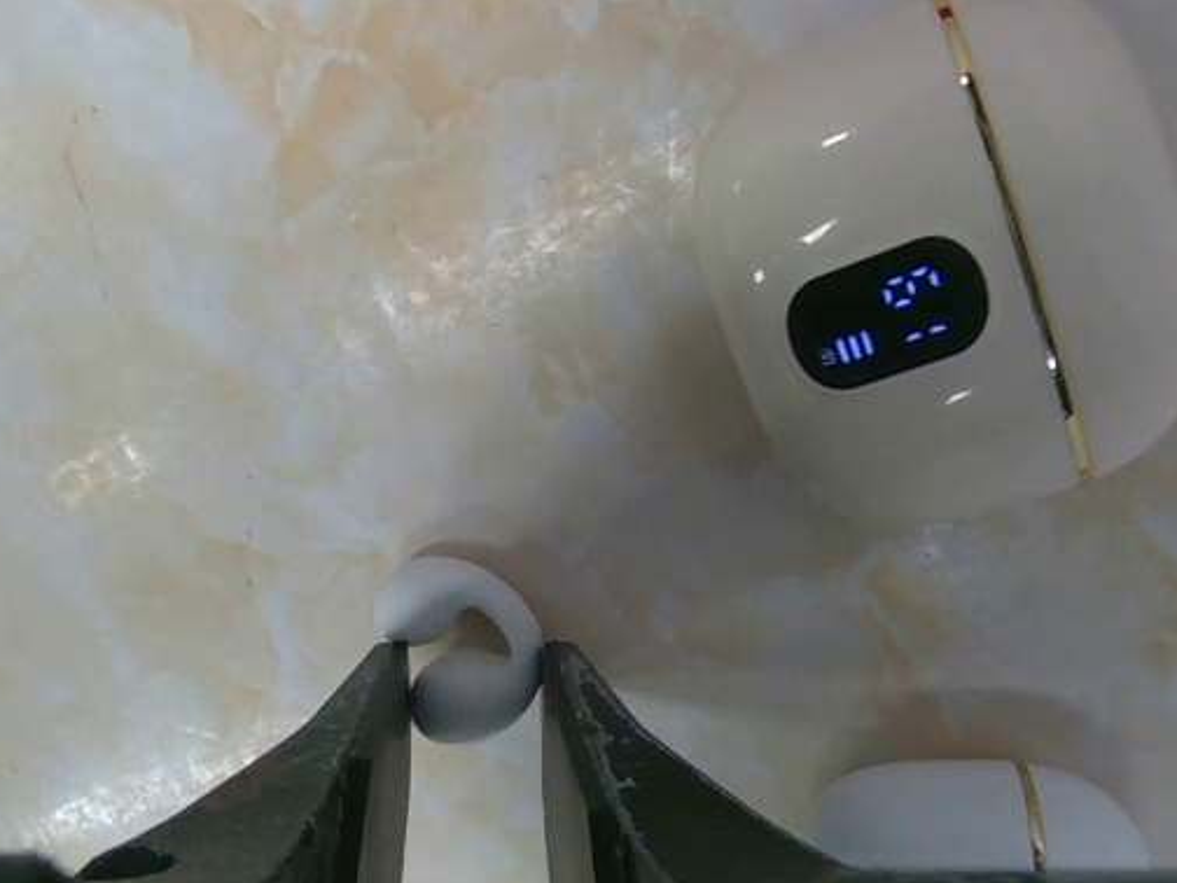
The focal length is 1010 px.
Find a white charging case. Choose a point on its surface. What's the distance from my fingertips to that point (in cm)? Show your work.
Where the fingertips would meet: pixel (478, 663), depth ≈ 14.9 cm
White charging case: pixel (946, 241), depth ≈ 9.6 cm
Forward = object depth − fingertip depth = 9.6 − 14.9 = -5.3 cm
Right of the fingertips ≈ 4.6 cm
Down from the fingertips ≈ -4.7 cm
Distance = √(forward² + right² + down²) = √((-5.3)² + 4.6² + (-4.7)²) = 8.4 cm
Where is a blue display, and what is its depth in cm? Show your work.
Pixel: (886, 316)
Edge pixels: (870, 258), (907, 369)
Apparent size = √((907 − 870)² + (369 − 258)²) = 117 px
Real size ≈ 1.2 cm
Distance from the camera = focal length × real size / apparent size = 1010 × 1.2 / 117 = 10.4 cm
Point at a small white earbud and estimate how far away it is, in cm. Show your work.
Pixel: (472, 685)
Edge pixels: (430, 557), (499, 730)
Apparent size = √((499 − 430)² + (730 − 557)²) = 186 px
Real size ≈ 2.8 cm
Distance from the camera = focal length × real size / apparent size = 1010 × 2.8 / 186 = 15.2 cm
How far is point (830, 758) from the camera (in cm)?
14.6
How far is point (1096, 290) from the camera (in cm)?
9.5
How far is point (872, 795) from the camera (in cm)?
13.3
